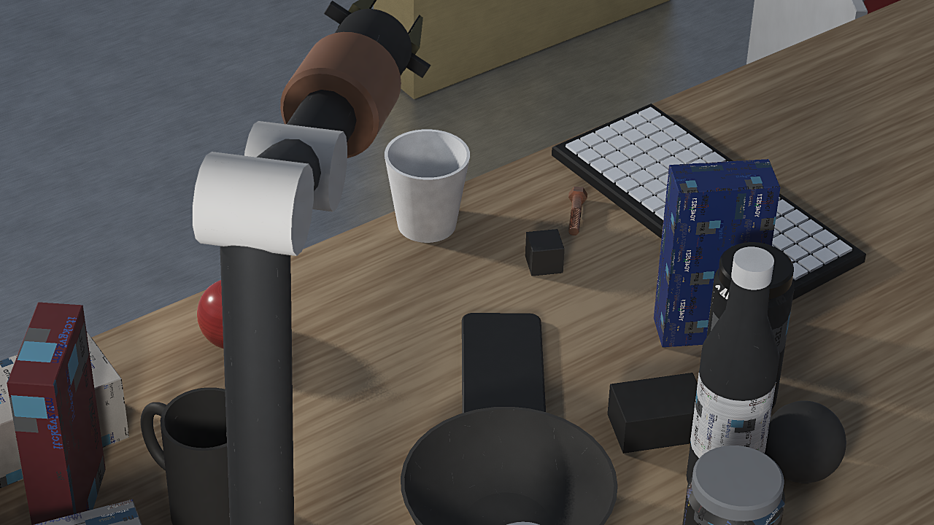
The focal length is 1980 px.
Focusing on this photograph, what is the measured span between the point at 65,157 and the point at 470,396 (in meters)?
1.735

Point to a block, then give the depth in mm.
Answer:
(544, 252), 1799 mm

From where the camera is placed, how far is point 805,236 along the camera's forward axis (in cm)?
184.1

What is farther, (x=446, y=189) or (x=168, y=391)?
(x=446, y=189)

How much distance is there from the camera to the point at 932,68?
2094 mm

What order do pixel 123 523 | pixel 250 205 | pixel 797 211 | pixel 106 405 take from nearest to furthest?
pixel 250 205 < pixel 123 523 < pixel 106 405 < pixel 797 211

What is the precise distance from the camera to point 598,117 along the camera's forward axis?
11.055 feet

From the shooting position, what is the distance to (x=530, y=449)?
1.606m

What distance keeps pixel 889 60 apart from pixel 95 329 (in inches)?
52.34

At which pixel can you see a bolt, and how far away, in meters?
[577,203], 1.881 meters

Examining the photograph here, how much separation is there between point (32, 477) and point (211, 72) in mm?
2027

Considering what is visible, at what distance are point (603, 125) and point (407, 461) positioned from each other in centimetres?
55.0

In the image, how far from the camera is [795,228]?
184.9 centimetres

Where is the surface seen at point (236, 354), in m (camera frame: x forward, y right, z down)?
(1.162, -0.135, 0.054)

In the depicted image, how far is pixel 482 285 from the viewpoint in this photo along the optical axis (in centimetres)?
180.3

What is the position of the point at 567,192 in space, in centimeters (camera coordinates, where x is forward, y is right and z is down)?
(191.5, 9.7, -6.8)

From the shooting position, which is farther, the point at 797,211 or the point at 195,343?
the point at 797,211

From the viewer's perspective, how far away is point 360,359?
1722 millimetres

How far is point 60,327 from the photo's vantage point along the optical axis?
4.855ft
